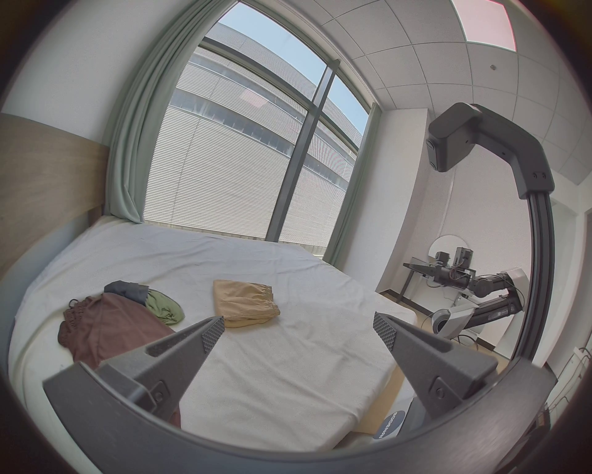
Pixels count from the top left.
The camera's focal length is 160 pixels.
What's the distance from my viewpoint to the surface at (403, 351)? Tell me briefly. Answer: Somewhere near 6.0cm.
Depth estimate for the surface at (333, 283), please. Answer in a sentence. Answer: That's 113.4cm.
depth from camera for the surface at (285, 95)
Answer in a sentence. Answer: It's about 137.4cm away.
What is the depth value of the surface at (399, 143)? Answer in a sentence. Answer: That's 187.7cm.
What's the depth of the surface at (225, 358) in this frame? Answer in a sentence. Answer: The depth is 34.1cm.
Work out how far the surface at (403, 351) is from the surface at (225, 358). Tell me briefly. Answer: Just about 45.6cm.
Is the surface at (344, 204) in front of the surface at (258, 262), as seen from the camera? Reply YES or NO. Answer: NO.
